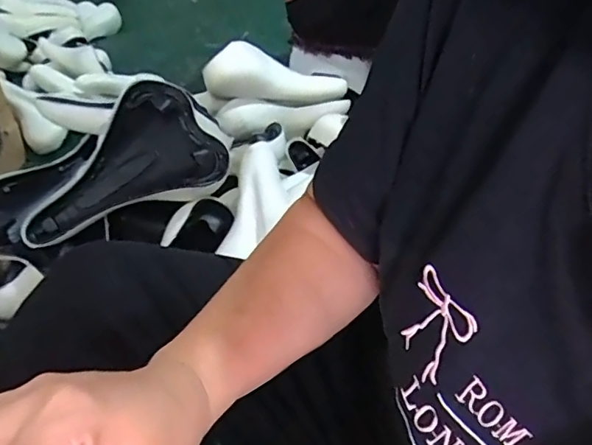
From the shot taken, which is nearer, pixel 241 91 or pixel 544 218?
pixel 544 218

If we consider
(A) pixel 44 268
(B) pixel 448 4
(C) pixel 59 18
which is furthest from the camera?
(C) pixel 59 18

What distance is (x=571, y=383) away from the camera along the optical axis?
210 millimetres

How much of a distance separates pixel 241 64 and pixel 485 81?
69.5 centimetres

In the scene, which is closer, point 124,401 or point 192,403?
point 124,401

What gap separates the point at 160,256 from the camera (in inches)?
18.34

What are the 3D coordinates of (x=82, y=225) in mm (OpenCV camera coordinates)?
(-267, 4, 648)

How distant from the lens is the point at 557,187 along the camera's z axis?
0.667 ft

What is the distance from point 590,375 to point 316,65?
1.124 m

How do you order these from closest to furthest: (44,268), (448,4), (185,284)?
(448,4) → (185,284) → (44,268)

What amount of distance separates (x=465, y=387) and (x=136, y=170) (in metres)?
0.526

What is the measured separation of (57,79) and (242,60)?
677 millimetres

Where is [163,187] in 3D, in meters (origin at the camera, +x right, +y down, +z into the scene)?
(-0.164, -0.043, 0.641)

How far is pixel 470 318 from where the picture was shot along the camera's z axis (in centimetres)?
22.4

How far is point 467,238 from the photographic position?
22.7 cm

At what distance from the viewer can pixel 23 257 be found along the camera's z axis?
2.062 feet

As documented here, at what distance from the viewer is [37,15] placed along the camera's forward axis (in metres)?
1.671

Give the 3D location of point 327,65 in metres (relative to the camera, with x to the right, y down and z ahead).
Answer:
(0.075, -0.373, 1.234)

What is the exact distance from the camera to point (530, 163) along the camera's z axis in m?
0.206

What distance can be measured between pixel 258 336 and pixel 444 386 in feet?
0.370

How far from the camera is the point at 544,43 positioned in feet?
0.678

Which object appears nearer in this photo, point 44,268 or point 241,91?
point 44,268

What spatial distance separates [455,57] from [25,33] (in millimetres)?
1705
